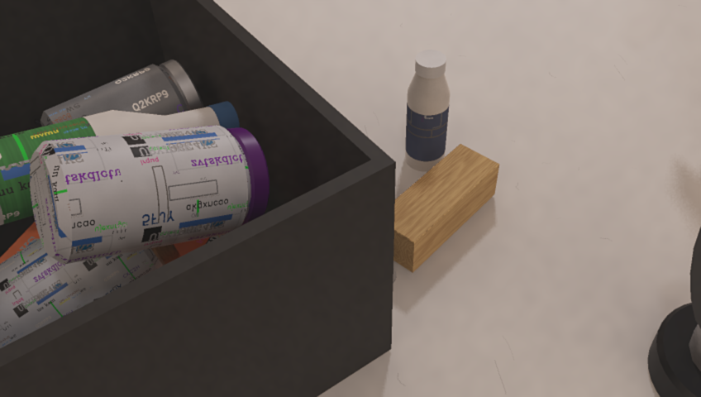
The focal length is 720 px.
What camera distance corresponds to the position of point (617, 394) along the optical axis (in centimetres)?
59.3

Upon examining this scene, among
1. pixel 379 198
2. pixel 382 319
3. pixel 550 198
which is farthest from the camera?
pixel 550 198

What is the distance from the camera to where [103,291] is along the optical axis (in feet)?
1.71

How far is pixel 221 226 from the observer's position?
0.50m

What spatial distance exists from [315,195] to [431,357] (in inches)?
9.42

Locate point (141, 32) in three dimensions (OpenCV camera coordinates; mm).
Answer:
(-216, -171, 749)

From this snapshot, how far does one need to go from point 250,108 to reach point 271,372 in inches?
8.93

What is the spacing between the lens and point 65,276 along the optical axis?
51.0 centimetres

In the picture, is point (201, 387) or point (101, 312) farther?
point (201, 387)

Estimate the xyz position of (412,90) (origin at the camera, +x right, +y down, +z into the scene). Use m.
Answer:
(0.062, -0.107, 0.722)

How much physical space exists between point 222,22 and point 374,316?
0.27m

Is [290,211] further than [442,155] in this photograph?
No

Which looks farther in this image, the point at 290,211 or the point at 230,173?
the point at 230,173

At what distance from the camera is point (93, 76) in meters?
0.75

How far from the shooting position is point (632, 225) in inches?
28.40

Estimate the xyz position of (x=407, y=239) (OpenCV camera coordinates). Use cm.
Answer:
(5.1, 3.7, 65.7)

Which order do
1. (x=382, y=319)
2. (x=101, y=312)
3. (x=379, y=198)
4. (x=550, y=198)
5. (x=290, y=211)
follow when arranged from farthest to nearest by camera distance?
(x=550, y=198), (x=382, y=319), (x=379, y=198), (x=290, y=211), (x=101, y=312)

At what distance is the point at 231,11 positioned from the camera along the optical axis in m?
1.02

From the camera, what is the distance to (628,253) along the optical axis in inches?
27.42

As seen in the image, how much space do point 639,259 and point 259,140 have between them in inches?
14.80

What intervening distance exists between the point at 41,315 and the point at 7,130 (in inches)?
11.58

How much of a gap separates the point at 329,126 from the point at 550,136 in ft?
1.30

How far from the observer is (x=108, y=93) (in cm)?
62.6
